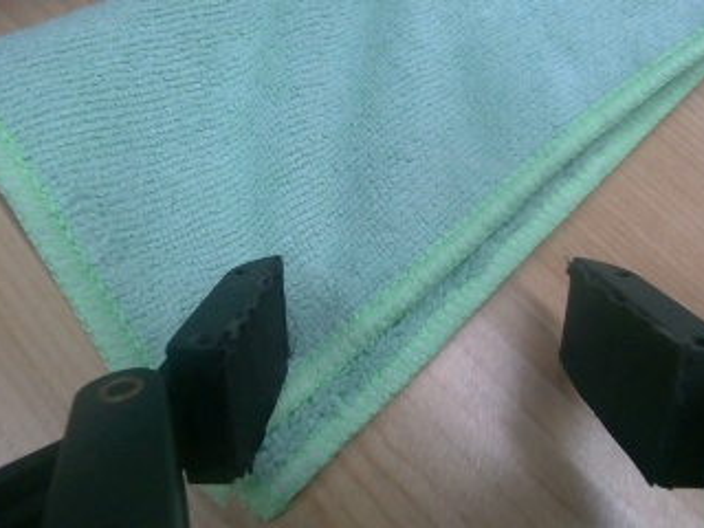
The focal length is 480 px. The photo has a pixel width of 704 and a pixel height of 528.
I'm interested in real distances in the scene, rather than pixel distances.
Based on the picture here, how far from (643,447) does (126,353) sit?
0.089 m

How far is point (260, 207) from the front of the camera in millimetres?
102

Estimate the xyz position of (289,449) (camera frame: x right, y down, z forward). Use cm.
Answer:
(-1.1, 3.4, 8.9)

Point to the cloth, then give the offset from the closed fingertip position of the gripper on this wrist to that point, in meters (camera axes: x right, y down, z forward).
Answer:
[337,141], offset (-0.020, -0.038, 0.013)

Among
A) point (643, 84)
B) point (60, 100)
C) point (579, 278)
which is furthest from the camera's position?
point (643, 84)

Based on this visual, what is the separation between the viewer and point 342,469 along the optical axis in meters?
0.098

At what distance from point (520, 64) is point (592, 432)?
99 millimetres

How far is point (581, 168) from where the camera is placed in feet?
0.400

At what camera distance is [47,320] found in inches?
4.50

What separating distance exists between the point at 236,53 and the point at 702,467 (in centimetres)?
12.4

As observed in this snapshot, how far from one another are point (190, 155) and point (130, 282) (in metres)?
0.030

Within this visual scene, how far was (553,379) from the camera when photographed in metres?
0.103

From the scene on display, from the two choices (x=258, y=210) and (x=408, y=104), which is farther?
(x=408, y=104)

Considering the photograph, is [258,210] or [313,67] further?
[313,67]

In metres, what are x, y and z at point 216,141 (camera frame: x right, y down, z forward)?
(-0.030, -0.027, 0.108)

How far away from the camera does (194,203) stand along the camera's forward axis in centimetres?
10.2

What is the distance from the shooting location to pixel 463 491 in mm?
95

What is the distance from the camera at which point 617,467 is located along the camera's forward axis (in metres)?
0.095
